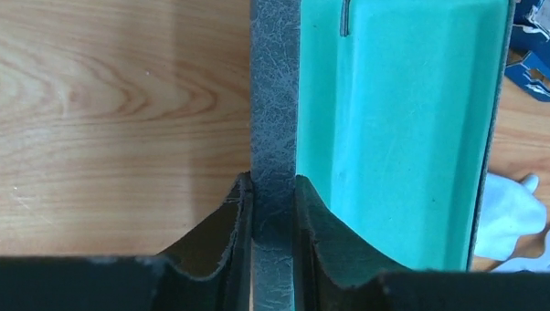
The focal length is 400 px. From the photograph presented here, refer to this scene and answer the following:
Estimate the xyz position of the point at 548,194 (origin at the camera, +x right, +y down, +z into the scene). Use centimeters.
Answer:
(20.2, 2.9, 28.9)

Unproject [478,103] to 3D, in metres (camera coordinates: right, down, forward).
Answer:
(0.085, -0.022, 0.163)

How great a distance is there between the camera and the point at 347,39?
0.168m

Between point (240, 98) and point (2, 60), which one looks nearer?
point (2, 60)

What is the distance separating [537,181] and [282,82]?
0.798 ft

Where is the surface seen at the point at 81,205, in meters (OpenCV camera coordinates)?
(-0.081, 0.021, 0.167)

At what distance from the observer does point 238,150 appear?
18.6cm

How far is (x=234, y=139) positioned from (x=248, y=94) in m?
0.022

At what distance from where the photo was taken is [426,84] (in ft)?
0.549

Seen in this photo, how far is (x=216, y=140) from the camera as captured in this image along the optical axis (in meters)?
0.180

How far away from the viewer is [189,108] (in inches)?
6.73

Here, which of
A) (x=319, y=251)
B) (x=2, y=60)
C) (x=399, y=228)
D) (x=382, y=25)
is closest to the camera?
(x=319, y=251)

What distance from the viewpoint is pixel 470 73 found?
6.34 inches

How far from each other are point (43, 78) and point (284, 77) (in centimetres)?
9.5

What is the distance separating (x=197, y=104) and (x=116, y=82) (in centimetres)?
3.4

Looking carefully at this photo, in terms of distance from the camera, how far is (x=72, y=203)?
0.165 meters

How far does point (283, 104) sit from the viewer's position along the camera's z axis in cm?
11.8

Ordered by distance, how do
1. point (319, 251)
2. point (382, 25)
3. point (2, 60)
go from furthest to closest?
point (382, 25)
point (2, 60)
point (319, 251)

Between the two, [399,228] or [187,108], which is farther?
[399,228]

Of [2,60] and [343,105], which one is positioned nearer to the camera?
[2,60]

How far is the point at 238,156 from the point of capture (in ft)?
0.612

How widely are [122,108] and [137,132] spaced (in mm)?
12

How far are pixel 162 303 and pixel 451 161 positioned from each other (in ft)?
0.541
